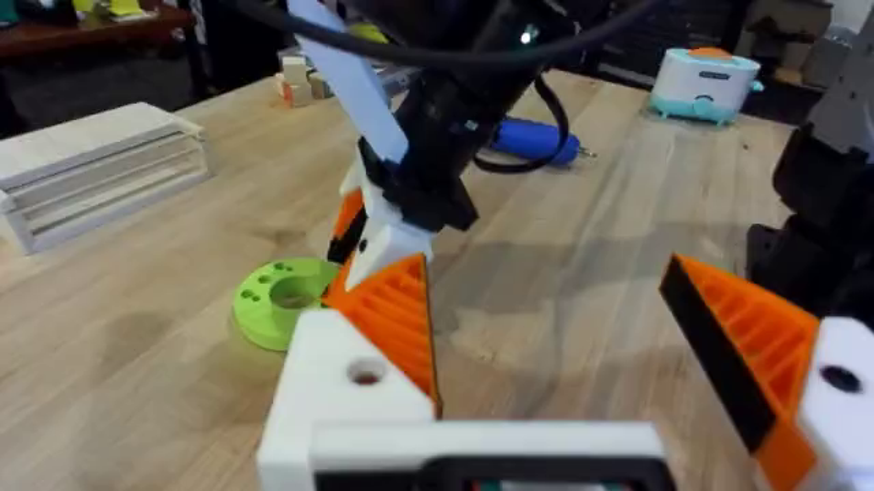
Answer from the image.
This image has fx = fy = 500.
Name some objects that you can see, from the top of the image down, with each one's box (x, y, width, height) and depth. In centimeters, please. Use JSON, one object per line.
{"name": "toy toaster", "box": [649, 48, 114, 77], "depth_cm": 73.7}
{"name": "small wooden block", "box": [283, 56, 26, 30], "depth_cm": 67.3}
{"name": "small wooden block", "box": [310, 72, 23, 28], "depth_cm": 71.9}
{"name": "small wooden block", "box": [291, 85, 23, 23], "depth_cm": 69.3}
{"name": "white wooden box", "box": [0, 104, 209, 150], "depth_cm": 43.6}
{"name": "blue cylinder", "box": [490, 119, 90, 47], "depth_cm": 60.5}

